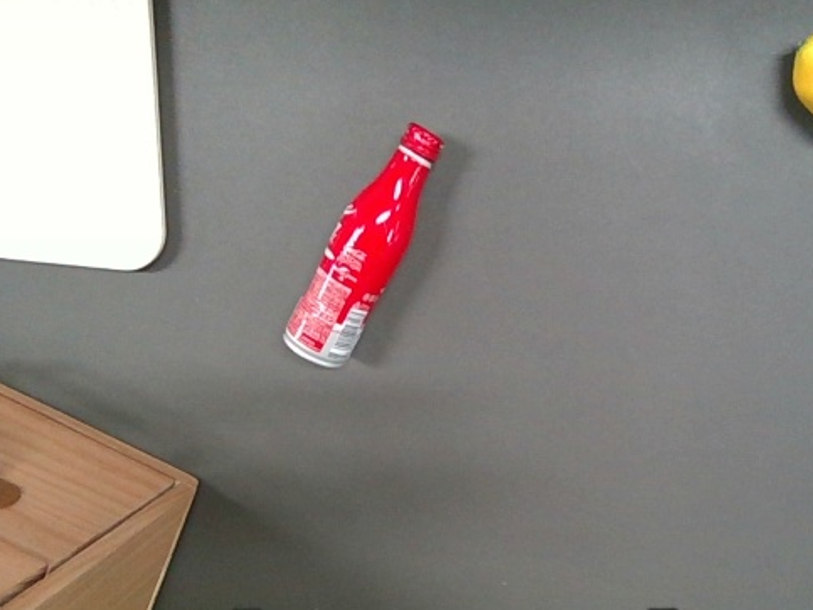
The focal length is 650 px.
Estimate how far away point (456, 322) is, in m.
0.516
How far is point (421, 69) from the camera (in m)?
0.467
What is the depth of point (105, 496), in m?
0.496
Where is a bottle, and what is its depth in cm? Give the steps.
Location: (371, 238)
Endpoints: (309, 360), (426, 130)
Size in the image = sqrt((426 - 309)^2 + (360 - 130)^2) = 258 px
Actual size: about 18.5 cm
Depth = focal length * actual size / size in the image = 650 * 18.5 / 258 = 46.6 cm
